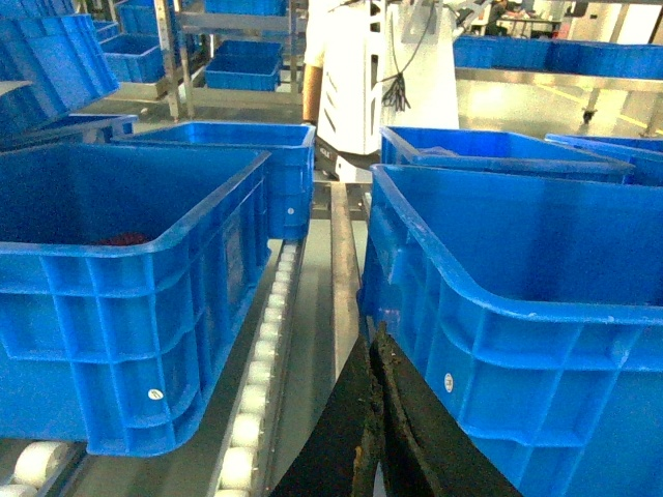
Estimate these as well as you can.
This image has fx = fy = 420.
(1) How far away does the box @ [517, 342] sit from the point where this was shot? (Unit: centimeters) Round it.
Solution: 19 centimetres
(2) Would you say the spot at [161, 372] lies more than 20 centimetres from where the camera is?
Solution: yes
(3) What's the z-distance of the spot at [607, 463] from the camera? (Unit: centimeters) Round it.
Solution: 22 centimetres
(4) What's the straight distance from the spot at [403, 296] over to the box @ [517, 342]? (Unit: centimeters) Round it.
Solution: 12 centimetres
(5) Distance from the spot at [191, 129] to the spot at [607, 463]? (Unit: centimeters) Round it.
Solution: 102 centimetres
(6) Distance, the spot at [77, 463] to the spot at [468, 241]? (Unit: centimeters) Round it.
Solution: 45 centimetres
